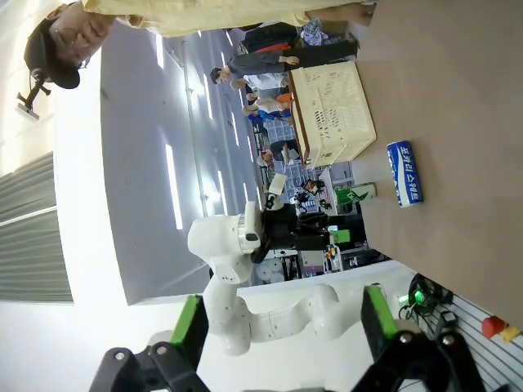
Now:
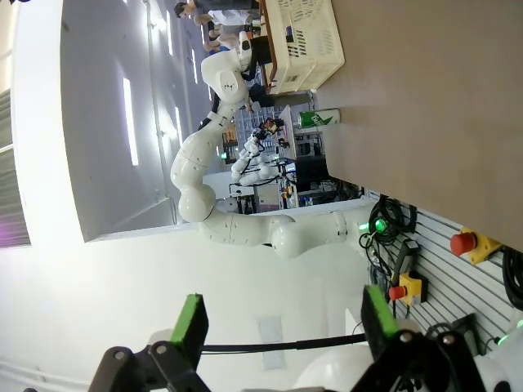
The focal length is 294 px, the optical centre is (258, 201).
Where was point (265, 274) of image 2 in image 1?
[308, 340]
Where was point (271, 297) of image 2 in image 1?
[315, 362]
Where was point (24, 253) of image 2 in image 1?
[66, 310]
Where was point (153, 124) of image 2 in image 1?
[196, 188]
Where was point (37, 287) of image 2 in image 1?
[78, 343]
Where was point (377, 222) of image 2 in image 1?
[417, 293]
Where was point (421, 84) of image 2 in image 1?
[450, 169]
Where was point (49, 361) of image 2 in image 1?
out of view
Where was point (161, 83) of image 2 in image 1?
[203, 147]
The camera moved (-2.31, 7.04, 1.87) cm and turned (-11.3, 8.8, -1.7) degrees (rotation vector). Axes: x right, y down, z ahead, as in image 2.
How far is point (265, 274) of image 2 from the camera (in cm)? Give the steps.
In image 1: (308, 340)
Lens distortion: too large to triangulate
Estimated depth: about 215.8 cm
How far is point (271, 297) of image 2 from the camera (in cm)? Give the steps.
In image 1: (315, 362)
Lens distortion: too large to triangulate
Estimated depth: about 219.3 cm
